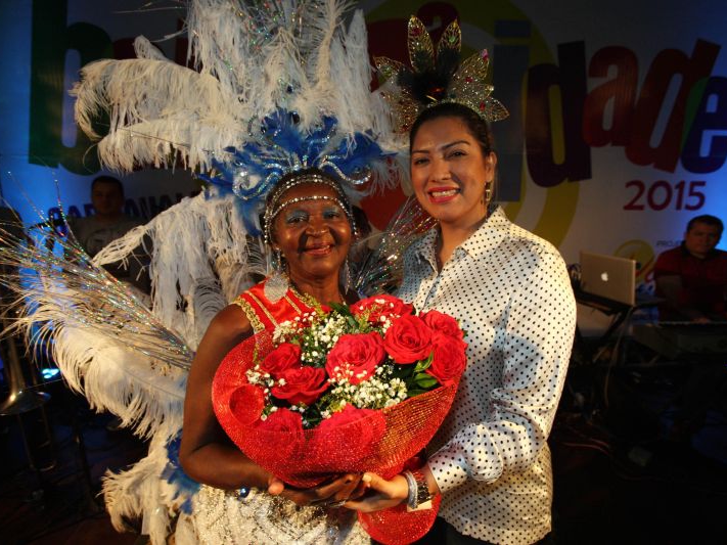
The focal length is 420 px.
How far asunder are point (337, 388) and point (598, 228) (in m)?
6.24

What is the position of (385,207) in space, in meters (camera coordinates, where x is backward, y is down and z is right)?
(-5.86, -0.92, 0.32)

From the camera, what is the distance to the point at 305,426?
1.08m

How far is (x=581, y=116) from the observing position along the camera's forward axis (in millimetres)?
5876

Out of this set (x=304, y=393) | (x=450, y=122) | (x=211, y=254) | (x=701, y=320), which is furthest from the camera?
(x=701, y=320)

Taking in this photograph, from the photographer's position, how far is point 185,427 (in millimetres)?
1512

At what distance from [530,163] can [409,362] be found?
5686 millimetres

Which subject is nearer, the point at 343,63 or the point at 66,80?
the point at 343,63

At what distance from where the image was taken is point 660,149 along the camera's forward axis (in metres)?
5.98

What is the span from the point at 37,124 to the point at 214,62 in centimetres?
519

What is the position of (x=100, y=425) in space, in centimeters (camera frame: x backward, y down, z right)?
(-452, 167, -285)

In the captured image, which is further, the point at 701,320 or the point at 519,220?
the point at 519,220

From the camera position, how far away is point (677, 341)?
12.6 ft

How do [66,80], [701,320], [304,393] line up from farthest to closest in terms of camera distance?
1. [66,80]
2. [701,320]
3. [304,393]

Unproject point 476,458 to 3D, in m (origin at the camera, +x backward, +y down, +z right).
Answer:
(-1.26, 0.56, 0.34)

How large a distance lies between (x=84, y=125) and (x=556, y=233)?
5.93 metres

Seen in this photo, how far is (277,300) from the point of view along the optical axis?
5.56 ft

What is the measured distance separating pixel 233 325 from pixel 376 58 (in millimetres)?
1360

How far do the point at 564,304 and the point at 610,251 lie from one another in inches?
226

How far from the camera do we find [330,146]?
1790 mm

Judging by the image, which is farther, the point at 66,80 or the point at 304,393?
the point at 66,80

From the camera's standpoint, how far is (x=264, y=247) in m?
1.99

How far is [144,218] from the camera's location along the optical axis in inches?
219
